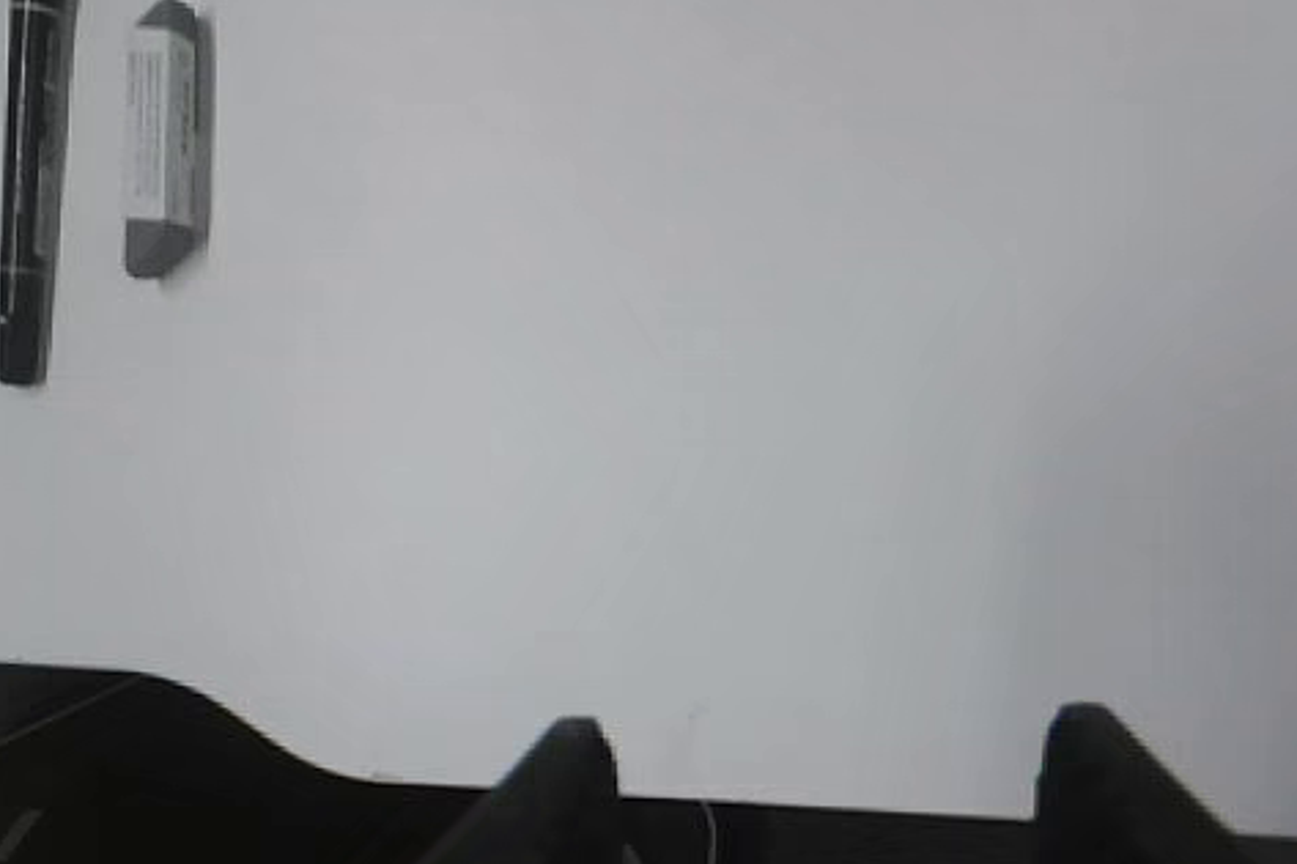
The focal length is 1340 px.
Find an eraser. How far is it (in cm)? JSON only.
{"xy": [157, 135], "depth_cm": 31.2}
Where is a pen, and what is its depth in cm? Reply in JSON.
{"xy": [26, 152], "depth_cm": 31.8}
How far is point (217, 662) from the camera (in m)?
0.335
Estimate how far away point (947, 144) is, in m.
0.330
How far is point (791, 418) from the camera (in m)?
0.334
